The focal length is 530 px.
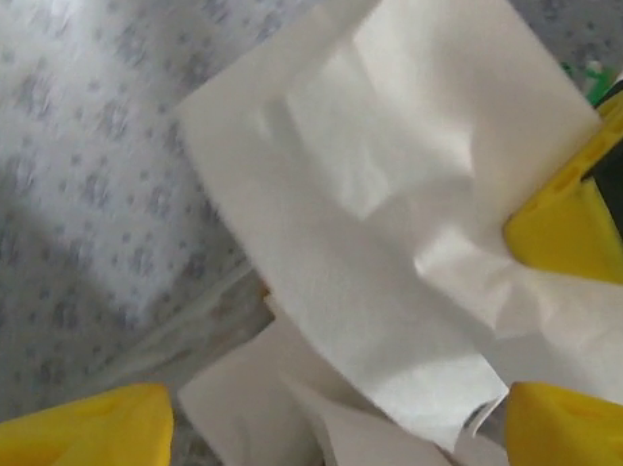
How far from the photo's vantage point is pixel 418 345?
0.208 m

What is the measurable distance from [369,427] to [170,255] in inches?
18.02

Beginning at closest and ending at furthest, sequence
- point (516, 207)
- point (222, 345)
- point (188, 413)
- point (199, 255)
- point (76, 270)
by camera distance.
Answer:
point (516, 207)
point (188, 413)
point (76, 270)
point (222, 345)
point (199, 255)

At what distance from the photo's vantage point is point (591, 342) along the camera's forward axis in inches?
7.03

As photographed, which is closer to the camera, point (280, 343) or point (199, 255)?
point (280, 343)

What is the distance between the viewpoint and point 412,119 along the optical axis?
15.0 cm

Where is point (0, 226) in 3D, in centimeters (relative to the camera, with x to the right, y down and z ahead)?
(-33.9, -0.8, 58.6)

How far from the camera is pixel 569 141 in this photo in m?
0.163

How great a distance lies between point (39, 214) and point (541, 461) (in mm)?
630

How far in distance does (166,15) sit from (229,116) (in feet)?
1.631

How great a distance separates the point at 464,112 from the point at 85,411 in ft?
0.409

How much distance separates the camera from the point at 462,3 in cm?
14.2

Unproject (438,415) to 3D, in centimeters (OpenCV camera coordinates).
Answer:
(5.7, 8.1, 23.6)

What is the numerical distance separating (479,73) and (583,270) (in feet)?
0.221

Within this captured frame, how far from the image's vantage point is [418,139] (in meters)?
0.153

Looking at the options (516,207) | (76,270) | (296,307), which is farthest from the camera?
(76,270)

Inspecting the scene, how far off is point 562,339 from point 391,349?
0.209ft

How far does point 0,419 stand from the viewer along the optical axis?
2.292ft

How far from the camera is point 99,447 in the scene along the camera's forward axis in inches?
2.77

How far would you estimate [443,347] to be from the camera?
20.6cm

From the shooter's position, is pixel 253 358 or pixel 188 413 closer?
pixel 188 413

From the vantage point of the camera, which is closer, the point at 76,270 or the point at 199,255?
the point at 76,270

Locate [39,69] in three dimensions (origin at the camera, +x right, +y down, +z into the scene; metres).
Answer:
(-0.276, -0.166, 0.538)
